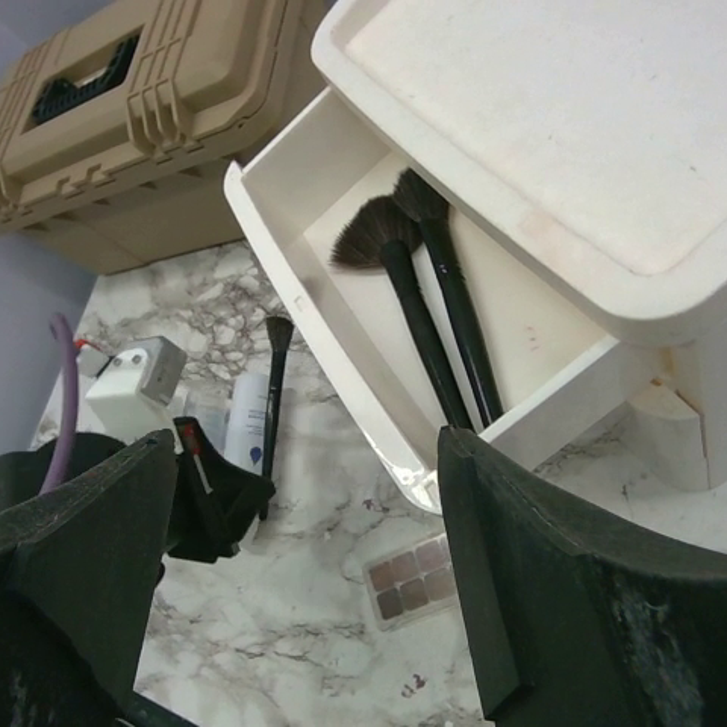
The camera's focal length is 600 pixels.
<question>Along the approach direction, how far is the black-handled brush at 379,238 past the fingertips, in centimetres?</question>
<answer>21.1 cm.</answer>
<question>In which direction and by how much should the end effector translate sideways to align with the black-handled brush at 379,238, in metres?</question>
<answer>0.036 m right to line up with the black-handled brush at 379,238.</answer>
